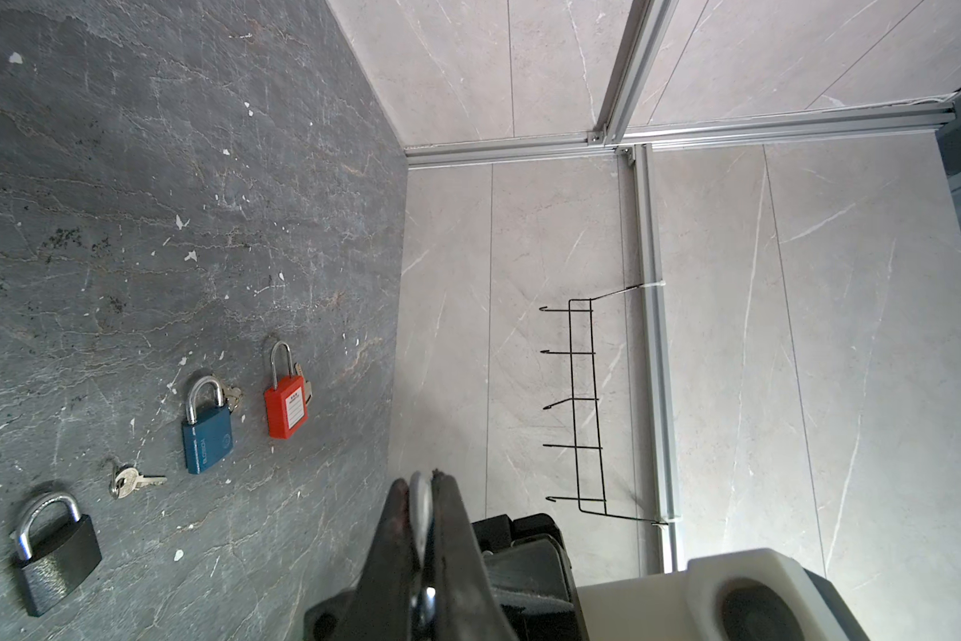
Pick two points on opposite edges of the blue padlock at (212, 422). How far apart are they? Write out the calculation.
Real size ≈ 3.3 cm
Opposite edges: (183, 426), (230, 421)
Size in the image = √((230 − 183)² + (426 − 421)²) = 47 px
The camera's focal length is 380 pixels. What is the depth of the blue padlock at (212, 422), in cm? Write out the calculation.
Distance = focal length × real size / size in the image = 380 × 3.3 / 47 = 26.7 cm
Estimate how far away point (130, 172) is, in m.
0.243
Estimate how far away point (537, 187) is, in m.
0.812
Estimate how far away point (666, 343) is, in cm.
66.7
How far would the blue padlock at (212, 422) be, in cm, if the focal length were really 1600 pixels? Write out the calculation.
Distance = focal length × real size / size in the image = 1600 × 3.3 / 47 = 112.3 cm
